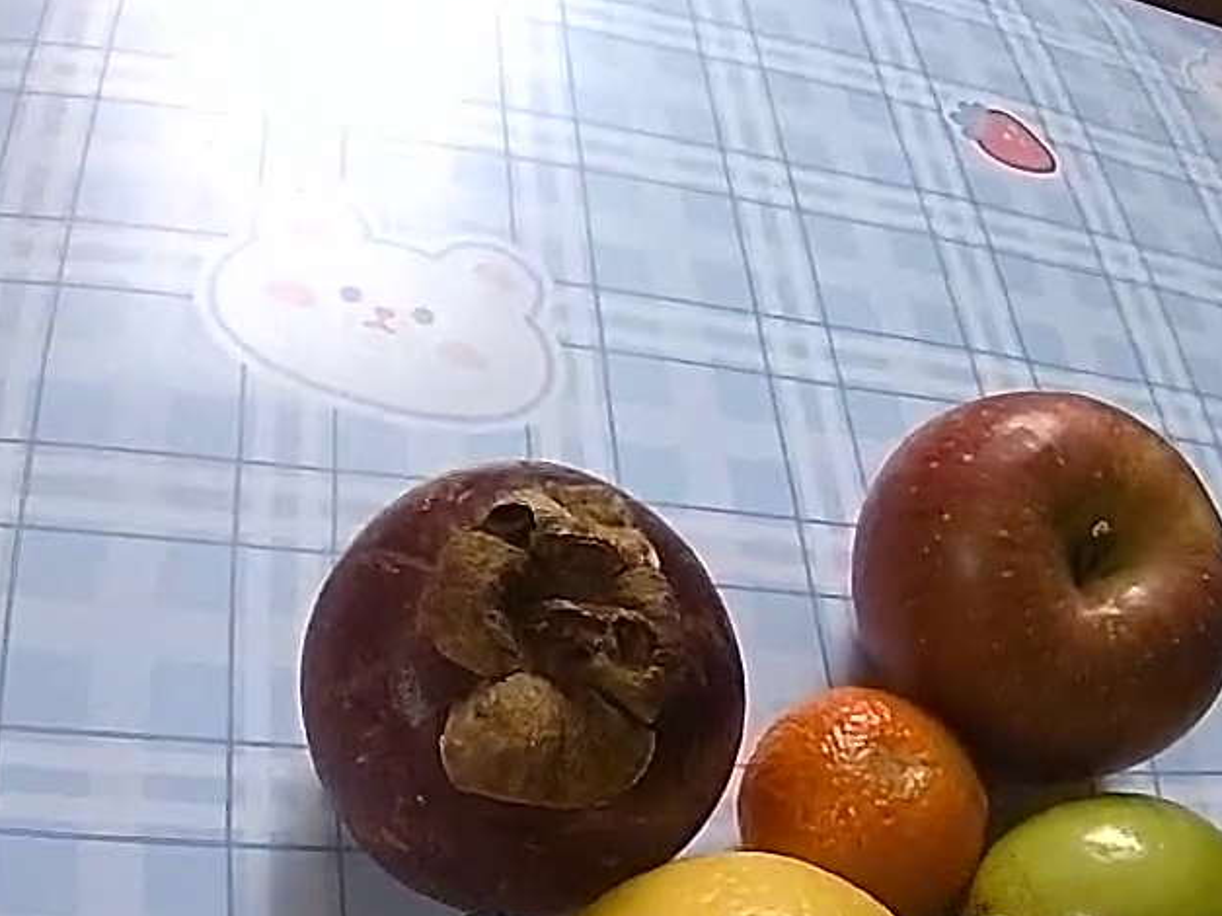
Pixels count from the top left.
To centre the red apple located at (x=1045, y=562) in a zoomed-in view, which direction should the image itself be dragged, left or right?
(1) right
(2) left

2

If the hand sits mid-frame, which side of it, right or left, has less room to spare because of the red apple?
(1) right
(2) left

1

